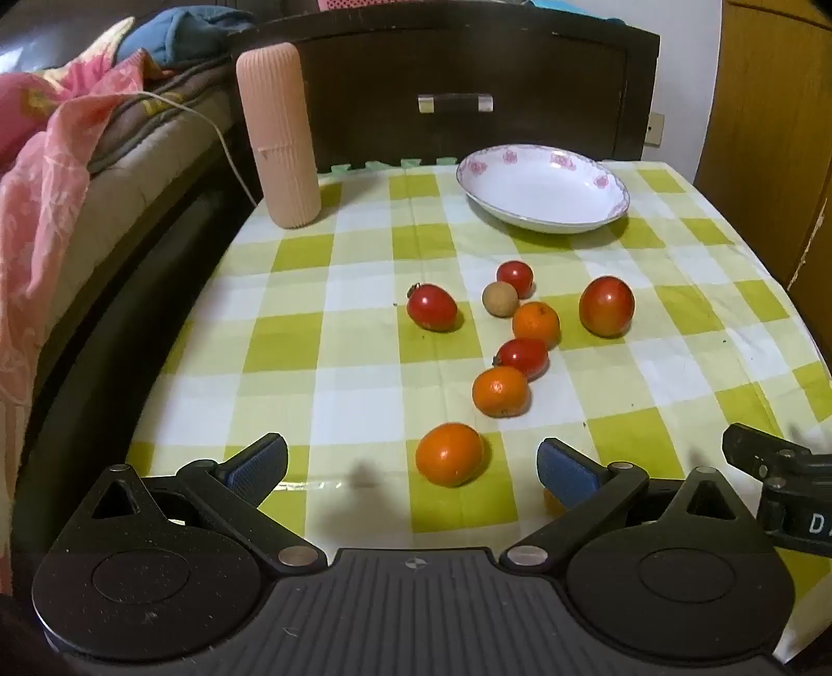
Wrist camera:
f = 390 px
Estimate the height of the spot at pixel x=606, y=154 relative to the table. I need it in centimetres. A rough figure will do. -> approx. 3 cm
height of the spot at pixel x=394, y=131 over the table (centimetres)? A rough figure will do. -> approx. 5 cm
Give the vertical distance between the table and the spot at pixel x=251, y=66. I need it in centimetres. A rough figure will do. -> approx. 18 cm
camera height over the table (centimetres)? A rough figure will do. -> approx. 20 cm
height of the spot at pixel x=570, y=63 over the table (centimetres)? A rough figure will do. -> approx. 15 cm
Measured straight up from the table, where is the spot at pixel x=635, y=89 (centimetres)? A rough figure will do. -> approx. 14 cm
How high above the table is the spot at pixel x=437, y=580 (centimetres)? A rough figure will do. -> approx. 13 cm
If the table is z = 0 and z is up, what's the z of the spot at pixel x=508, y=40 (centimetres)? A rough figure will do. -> approx. 17 cm
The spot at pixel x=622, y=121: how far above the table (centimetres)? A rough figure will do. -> approx. 8 cm
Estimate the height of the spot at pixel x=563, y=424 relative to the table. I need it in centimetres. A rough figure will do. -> approx. 0 cm
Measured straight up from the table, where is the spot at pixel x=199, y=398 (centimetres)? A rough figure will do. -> approx. 0 cm
